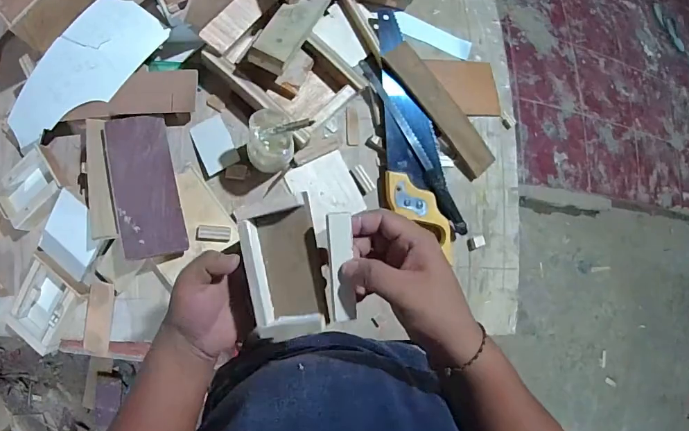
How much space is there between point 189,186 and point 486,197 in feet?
1.552

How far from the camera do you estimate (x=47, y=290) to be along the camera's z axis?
21.23 inches

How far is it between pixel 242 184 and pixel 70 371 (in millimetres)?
1143

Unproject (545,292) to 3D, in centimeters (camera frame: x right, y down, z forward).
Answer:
(77.7, 26.8, 149.4)

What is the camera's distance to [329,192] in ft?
2.115

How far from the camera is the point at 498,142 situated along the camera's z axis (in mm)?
705

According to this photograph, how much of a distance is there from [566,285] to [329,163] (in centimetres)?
128.1

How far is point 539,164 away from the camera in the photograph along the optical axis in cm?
139.0

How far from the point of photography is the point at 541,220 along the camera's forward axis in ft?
4.904

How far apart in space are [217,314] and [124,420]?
5.53 inches

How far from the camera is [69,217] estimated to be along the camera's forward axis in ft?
1.763

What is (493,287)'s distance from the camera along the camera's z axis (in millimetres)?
685

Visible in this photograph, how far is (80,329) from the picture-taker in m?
0.565

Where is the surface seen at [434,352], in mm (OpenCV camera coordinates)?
(73, 106, 321)

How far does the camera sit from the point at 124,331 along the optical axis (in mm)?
580

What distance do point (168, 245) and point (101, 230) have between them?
0.102 metres

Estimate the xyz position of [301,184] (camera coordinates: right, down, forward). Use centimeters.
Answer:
(-6.4, -4.6, 63.7)
